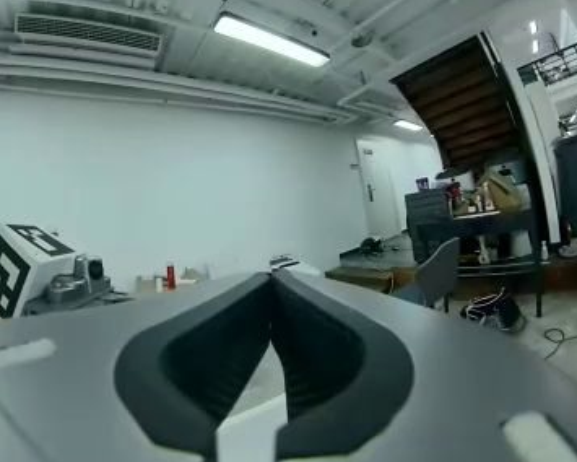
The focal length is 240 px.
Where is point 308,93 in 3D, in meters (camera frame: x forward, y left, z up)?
(3.309, -0.324, 2.052)

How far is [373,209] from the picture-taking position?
4530 millimetres

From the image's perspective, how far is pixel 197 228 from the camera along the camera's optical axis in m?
2.630

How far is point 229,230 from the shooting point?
285.5 cm

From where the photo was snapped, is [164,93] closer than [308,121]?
Yes

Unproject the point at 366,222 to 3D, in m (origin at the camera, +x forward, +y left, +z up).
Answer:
(4.408, -1.400, 0.126)

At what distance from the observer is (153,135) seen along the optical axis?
7.528 feet

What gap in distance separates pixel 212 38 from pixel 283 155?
6.030 ft

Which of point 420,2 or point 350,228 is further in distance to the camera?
point 350,228

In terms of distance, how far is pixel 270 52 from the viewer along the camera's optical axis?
2213mm

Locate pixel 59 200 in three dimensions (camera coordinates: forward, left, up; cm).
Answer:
(178.9, 214.1, 13.4)

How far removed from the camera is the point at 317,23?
5.243ft

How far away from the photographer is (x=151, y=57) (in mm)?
1675

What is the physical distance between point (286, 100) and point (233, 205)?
1.496 meters

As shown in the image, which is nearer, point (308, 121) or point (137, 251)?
point (137, 251)

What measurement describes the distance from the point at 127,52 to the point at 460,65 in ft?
12.690

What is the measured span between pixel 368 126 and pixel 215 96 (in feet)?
11.338

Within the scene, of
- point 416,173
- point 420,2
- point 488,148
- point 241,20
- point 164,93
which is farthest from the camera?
point 416,173

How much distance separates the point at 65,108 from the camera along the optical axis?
1.701 m

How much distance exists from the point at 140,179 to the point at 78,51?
1375 mm

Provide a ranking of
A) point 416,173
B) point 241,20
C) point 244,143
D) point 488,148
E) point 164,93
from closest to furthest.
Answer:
point 241,20 < point 164,93 < point 244,143 < point 488,148 < point 416,173

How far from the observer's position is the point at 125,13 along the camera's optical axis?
1.142 m

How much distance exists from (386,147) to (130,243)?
5006 mm
